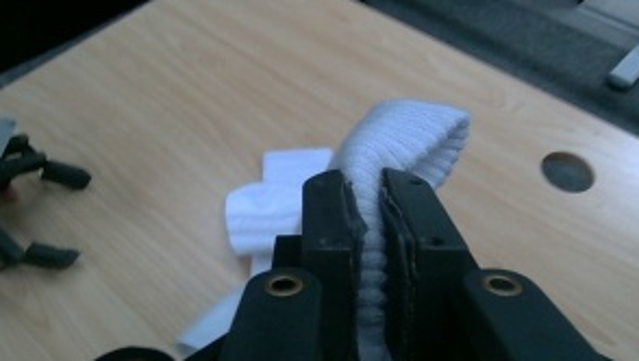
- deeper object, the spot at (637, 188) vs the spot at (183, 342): the spot at (637, 188)
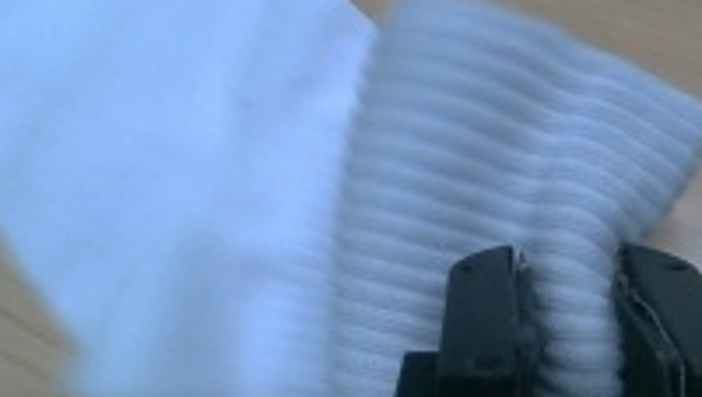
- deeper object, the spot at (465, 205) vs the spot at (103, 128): the spot at (103, 128)
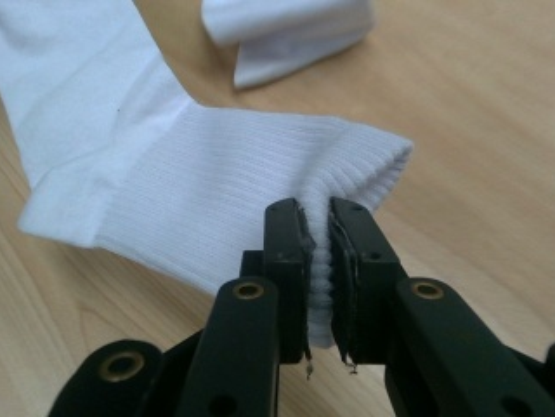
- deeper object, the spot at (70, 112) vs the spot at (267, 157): the spot at (70, 112)
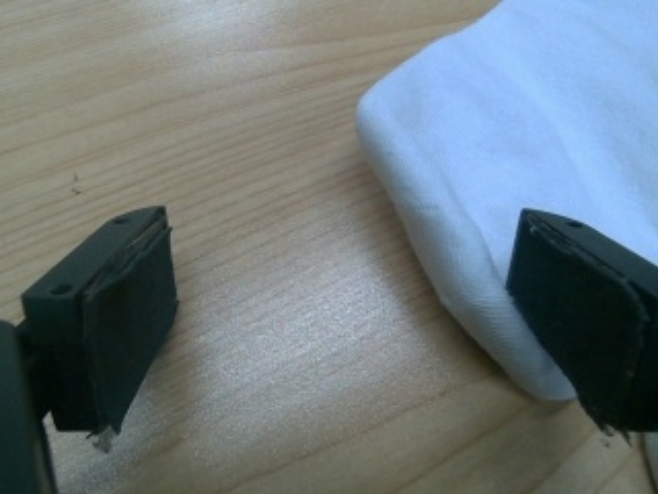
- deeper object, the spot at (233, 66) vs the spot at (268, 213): the spot at (233, 66)
